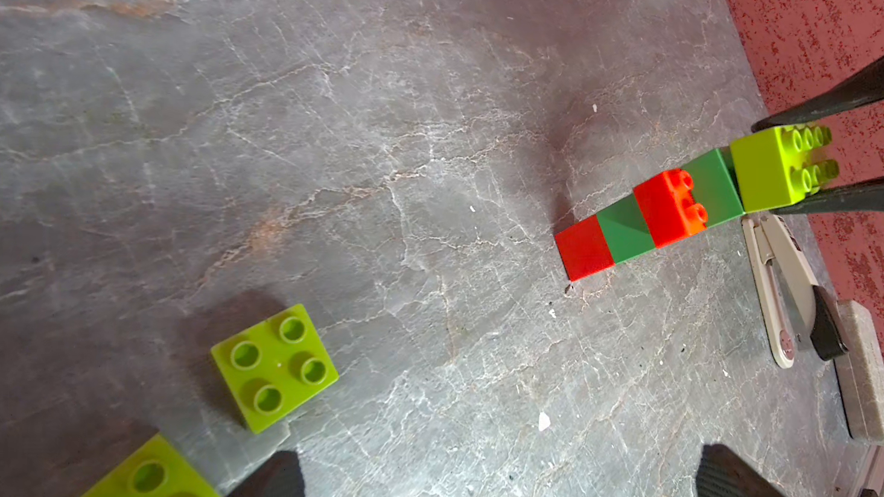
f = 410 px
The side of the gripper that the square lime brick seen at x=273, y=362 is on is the left.
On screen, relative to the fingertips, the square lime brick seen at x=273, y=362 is higher.
